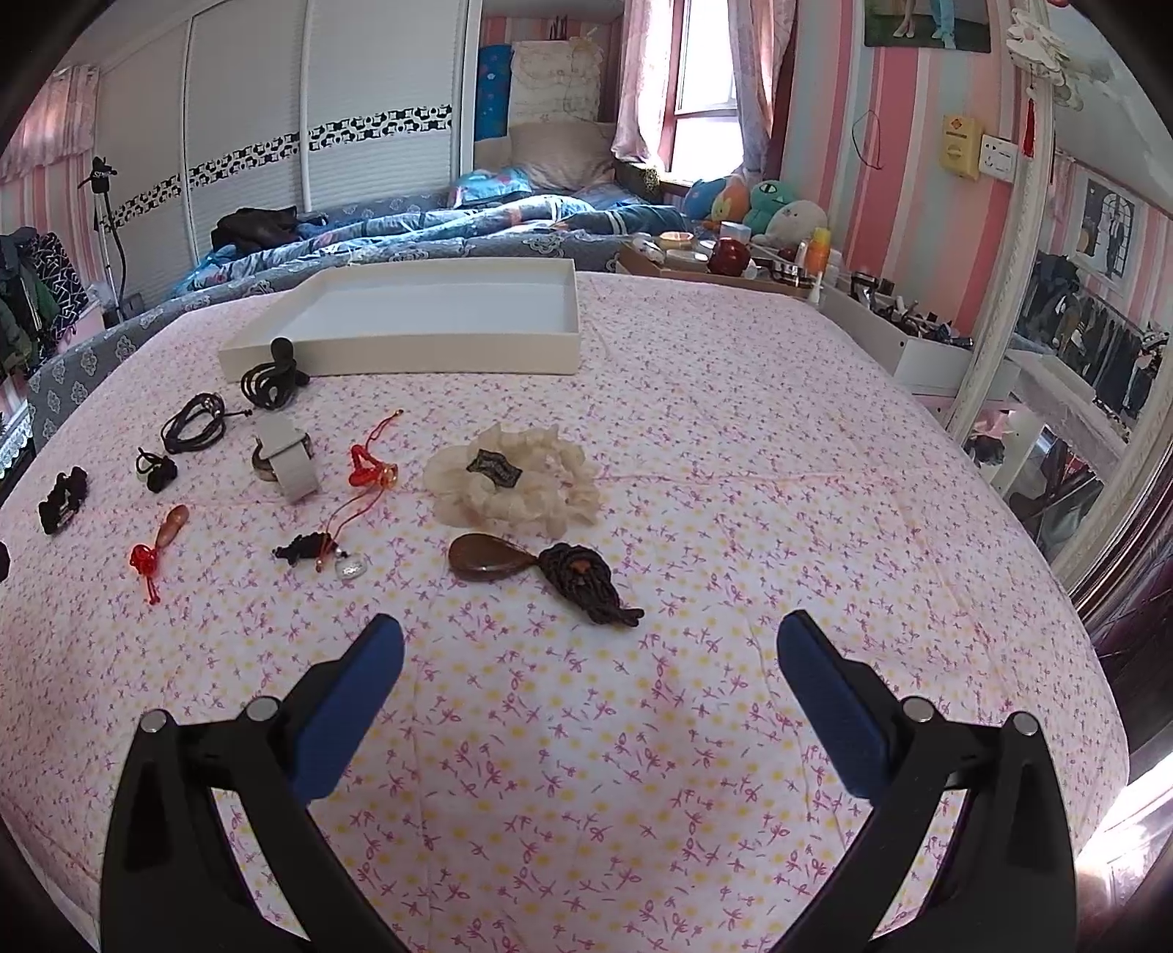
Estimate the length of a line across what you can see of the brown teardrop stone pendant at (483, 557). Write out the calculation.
Physical size ≈ 3.9 cm
Opposite edges: (448, 557), (536, 557)
Size in pixels = 536 - 448 = 88 px
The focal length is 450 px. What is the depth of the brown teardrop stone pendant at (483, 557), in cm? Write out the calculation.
Distance = focal length × physical size / size in pixels = 450 × 3.9 / 88 = 19.9 cm
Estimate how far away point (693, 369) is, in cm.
36.2
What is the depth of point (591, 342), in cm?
38.5
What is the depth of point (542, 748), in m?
0.135
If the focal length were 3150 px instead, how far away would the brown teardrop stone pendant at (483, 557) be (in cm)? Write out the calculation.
Distance = focal length × physical size / size in pixels = 3150 × 3.9 / 88 = 139.6 cm
